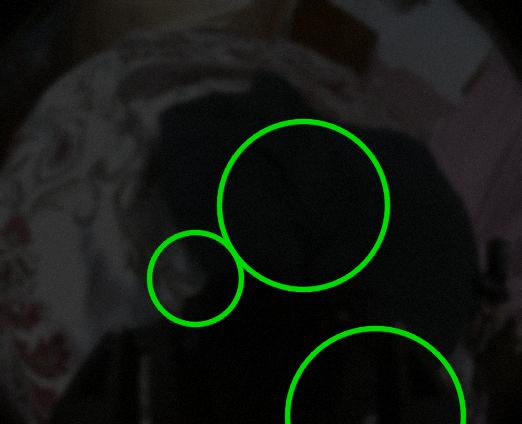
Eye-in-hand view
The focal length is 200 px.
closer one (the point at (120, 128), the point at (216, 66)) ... The point at (120, 128).
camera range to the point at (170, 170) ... 5.0 inches.
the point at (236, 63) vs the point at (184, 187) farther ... The point at (236, 63).
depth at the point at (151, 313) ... 4.2 inches.
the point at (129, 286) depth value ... 4.1 inches.
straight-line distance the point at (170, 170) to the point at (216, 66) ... 10.4 inches.
